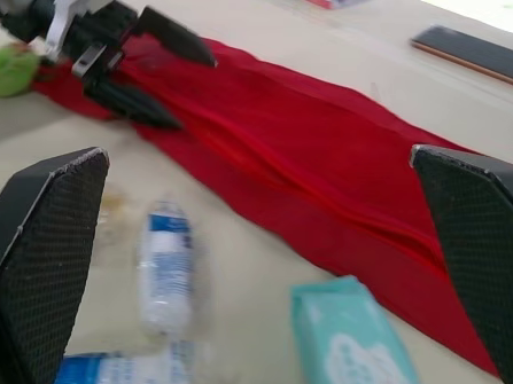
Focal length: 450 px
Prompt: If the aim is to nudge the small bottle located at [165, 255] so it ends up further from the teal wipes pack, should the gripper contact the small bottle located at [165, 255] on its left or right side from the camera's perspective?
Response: right

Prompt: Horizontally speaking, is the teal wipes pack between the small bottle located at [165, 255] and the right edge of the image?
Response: yes

